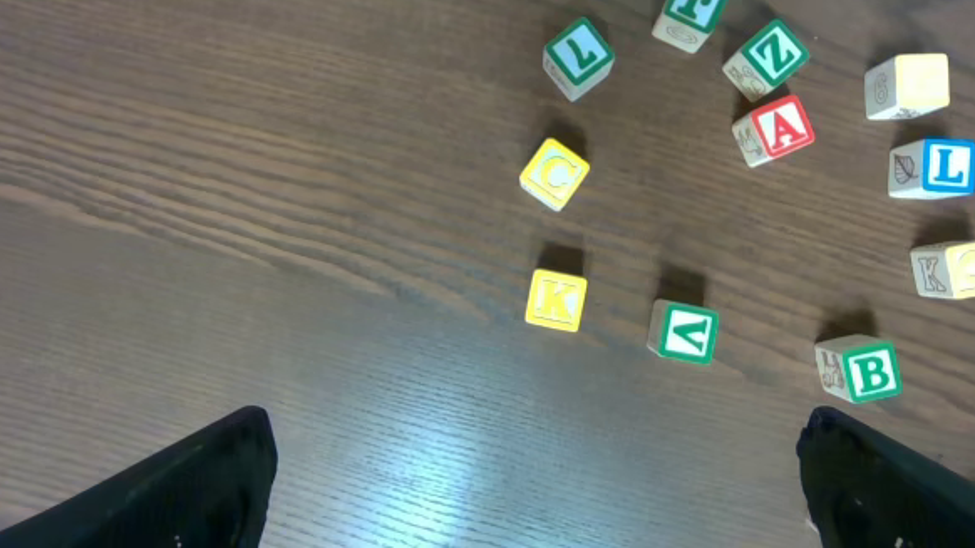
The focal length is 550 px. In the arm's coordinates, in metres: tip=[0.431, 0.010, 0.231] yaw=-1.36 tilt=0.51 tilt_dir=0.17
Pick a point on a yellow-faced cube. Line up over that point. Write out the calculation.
Yellow-faced cube: pixel (558, 289)
Going straight down, the gripper lands at: (520, 322)
Offset right in the picture ≈ 0.021 m
Offset up in the picture ≈ 0.021 m
Picture right, in the arm's axes = (cos(yaw), sin(yaw)) = (cos(-1.36), sin(-1.36)) = (0.209, -0.978)
Picture up, in the arm's axes = (-sin(yaw), cos(yaw)) = (0.978, 0.209)
Move = offset right × picture right + offset up × picture up = 0.021 × (0.209, -0.978) + 0.021 × (0.978, 0.209) = (0.025, -0.016) m
Goal = tip + move = (0.431, 0.010) + (0.025, -0.016) = (0.456, -0.006) m
Distance to move = √(0.025² + (-0.016)²) = 0.030 m
Lined up already (within 0.02 m)? 0.030 ≥ 0.02, so no
